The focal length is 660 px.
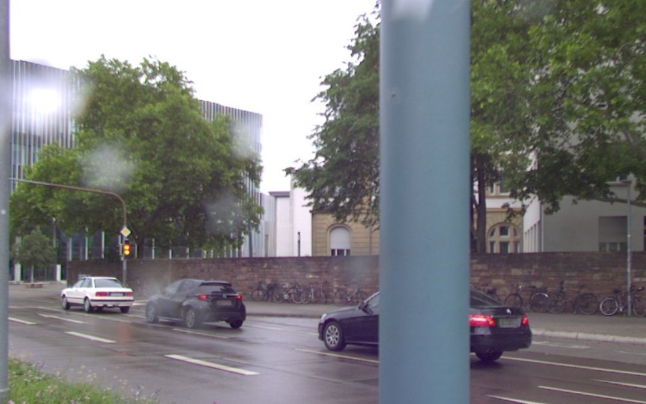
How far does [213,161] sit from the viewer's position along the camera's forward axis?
4270 centimetres

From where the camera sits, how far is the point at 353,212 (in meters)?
29.1

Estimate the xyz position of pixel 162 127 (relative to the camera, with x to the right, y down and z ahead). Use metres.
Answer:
(-9.67, -4.32, 40.24)

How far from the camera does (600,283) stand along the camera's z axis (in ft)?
76.4

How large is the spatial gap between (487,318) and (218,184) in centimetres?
3297

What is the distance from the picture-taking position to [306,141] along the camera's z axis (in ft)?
101

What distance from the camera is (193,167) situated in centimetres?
4066

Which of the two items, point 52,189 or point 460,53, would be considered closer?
point 460,53

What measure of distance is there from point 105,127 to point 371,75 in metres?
44.2

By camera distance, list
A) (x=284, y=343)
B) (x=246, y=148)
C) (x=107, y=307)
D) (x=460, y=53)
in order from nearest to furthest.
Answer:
(x=460, y=53), (x=284, y=343), (x=107, y=307), (x=246, y=148)

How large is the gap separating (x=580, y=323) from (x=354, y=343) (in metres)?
9.90

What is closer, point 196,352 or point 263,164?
point 196,352

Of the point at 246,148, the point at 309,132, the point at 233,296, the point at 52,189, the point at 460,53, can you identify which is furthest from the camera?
the point at 246,148

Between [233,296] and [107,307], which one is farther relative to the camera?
[107,307]

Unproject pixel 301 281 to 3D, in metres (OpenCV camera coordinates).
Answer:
(-1.10, 3.76, 32.21)

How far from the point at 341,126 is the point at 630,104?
36.9ft

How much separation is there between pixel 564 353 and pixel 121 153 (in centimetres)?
3201

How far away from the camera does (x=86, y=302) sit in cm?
2516

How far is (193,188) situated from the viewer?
138 ft

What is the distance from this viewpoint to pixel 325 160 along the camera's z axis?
26609mm

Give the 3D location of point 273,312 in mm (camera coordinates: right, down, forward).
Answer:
(-2104, 4532, 27739)

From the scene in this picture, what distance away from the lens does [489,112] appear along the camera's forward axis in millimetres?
19688

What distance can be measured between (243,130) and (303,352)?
118 feet
